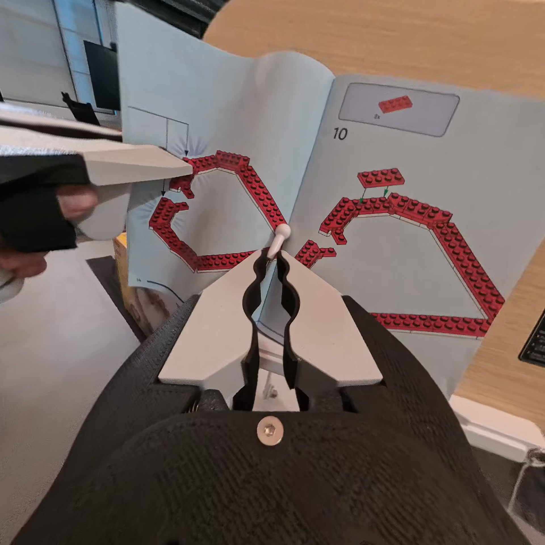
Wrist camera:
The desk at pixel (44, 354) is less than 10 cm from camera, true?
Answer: no
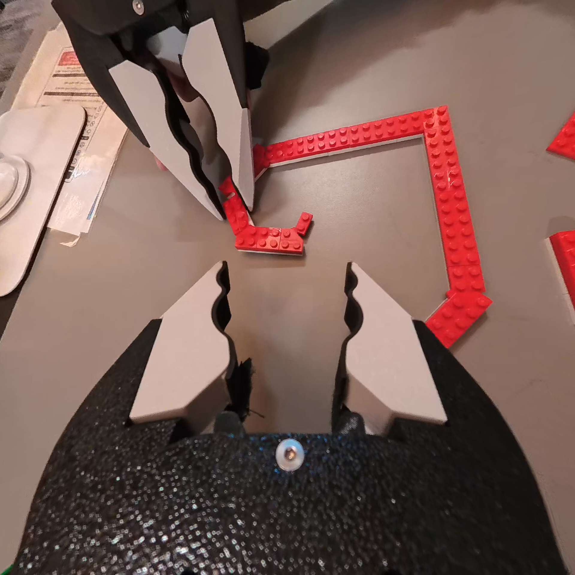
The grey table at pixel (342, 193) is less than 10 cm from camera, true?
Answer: no
